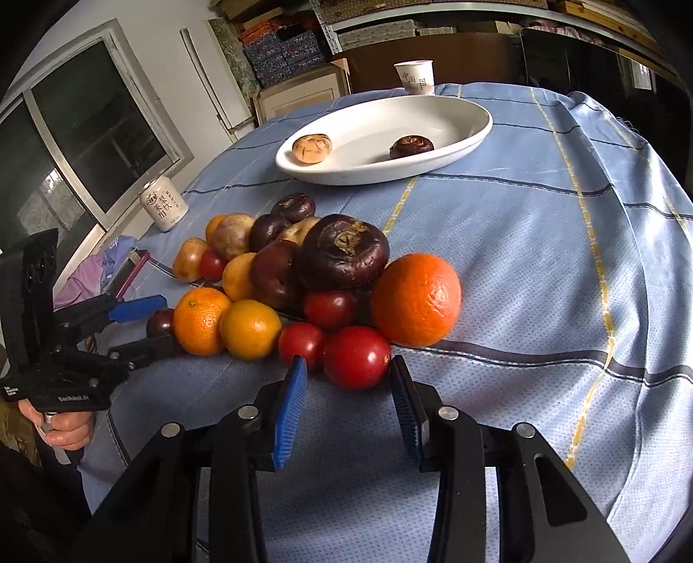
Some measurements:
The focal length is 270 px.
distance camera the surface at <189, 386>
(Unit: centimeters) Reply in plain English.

Relative to the camera, the surface at <189, 386> sits at a depth of 15.4 centimeters.

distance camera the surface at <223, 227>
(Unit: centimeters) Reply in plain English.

Relative to the camera, the surface at <223, 227> sits at a depth of 19.4 centimeters.

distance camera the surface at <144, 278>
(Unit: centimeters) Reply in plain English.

Relative to the camera, the surface at <144, 278> sits at a depth of 30.0 centimeters.

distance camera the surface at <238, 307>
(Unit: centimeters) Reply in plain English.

Relative to the camera, the surface at <238, 307> sits at a depth of 14.0 centimeters.

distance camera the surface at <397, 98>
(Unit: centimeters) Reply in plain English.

Relative to the camera, the surface at <397, 98> sits at a depth of 31.9 centimeters.

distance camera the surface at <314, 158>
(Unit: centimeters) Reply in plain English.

Relative to the camera, the surface at <314, 158> sits at a depth of 27.2 centimeters.

